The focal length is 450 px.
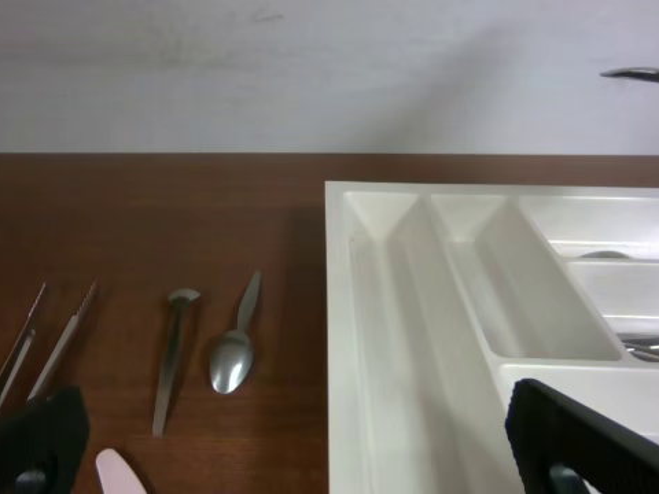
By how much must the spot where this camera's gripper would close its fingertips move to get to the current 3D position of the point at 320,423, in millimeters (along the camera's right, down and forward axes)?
(1, 75, 180)

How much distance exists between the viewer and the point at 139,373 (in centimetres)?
29.8

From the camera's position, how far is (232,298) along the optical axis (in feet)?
1.200

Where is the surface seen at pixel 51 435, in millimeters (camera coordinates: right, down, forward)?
(-52, 35, 79)

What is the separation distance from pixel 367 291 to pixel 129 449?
8.45 inches

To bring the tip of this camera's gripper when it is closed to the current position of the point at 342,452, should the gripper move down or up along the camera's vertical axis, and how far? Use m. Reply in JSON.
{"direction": "down", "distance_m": 0.064}

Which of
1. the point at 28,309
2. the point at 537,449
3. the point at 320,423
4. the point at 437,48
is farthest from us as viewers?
the point at 437,48

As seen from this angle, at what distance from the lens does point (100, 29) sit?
0.520m

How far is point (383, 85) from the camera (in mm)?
578

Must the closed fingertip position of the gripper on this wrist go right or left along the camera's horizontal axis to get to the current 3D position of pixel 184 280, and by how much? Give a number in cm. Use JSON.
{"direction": "left", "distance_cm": 11.9}

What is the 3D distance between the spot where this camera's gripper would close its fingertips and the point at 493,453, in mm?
194

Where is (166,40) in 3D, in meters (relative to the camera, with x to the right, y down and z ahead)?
(-0.200, -0.253, 0.532)

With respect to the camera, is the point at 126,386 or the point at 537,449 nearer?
the point at 537,449

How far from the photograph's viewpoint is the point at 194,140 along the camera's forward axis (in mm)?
601

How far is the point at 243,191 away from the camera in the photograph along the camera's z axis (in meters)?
0.518

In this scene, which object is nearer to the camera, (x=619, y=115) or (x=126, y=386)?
(x=126, y=386)

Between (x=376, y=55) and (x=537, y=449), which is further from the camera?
(x=376, y=55)

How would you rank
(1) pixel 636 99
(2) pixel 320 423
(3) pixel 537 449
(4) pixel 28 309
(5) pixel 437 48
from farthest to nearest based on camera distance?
1. (1) pixel 636 99
2. (5) pixel 437 48
3. (4) pixel 28 309
4. (2) pixel 320 423
5. (3) pixel 537 449

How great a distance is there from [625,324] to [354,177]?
31.8 centimetres

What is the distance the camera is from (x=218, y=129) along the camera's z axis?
595 millimetres

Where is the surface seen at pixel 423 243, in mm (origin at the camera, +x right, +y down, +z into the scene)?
(82, -3, 400)

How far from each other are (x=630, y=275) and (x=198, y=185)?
0.437 m

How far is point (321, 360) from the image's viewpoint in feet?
1.039

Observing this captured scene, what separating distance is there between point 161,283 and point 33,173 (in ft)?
1.017

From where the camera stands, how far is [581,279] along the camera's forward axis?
0.359 meters

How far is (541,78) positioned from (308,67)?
0.978 ft

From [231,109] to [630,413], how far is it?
1.702ft
